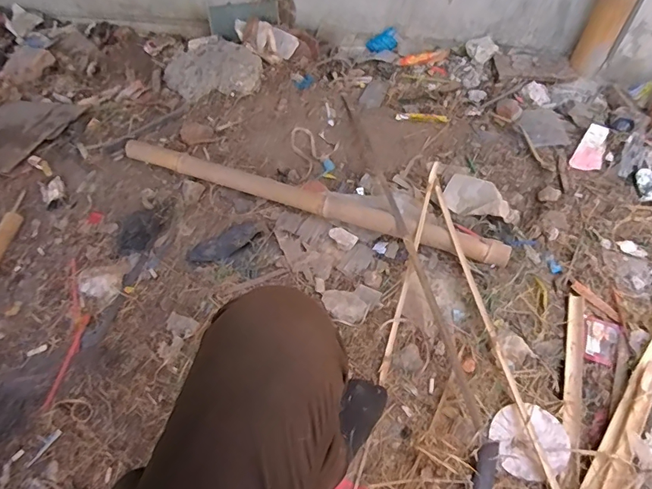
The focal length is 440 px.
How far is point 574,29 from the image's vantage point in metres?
1.234

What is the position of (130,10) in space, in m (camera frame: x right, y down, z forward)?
(-0.660, -0.787, 1.485)

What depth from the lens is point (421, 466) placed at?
74.5 centimetres

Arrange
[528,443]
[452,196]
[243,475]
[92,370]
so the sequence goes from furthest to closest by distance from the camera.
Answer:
[452,196], [92,370], [528,443], [243,475]

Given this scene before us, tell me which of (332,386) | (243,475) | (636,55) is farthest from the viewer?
(636,55)

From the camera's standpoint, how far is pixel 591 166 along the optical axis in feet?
3.565

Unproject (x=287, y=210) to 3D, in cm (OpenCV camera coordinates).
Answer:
(-9.2, -8.1, 105.6)

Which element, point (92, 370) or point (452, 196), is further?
point (452, 196)

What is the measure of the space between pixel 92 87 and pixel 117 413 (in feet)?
3.508

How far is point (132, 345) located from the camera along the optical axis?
2.862ft

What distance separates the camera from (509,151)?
1.136 m

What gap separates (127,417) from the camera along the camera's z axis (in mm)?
793

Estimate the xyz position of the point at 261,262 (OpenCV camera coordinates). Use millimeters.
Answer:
(-140, 39, 966)

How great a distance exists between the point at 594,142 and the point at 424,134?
0.420 meters

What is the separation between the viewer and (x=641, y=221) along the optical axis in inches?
39.26

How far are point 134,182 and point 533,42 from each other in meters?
1.193

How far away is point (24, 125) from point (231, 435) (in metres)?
1.295

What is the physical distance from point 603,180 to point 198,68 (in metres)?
1.124

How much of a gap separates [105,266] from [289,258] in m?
0.413

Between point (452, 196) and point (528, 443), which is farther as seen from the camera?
point (452, 196)

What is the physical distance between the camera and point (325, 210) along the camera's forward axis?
3.275 ft

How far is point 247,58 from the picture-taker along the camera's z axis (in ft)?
4.232
